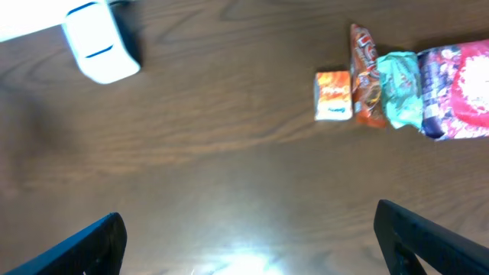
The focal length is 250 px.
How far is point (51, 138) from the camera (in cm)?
50.6
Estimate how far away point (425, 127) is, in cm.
34.6
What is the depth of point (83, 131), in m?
0.494
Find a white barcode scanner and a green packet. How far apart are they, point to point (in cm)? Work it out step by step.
White barcode scanner: at (101, 39), depth ≈ 43.3 cm
Green packet: at (398, 68), depth ≈ 35.9 cm
Difference in the image plane ≈ 48.2 cm
Depth difference = 43.3 − 35.9 = 7.4 cm
Straight-line distance = √(difference in the image plane² + depth difference²) = √(48.2² + 7.4²) = 48.8 cm
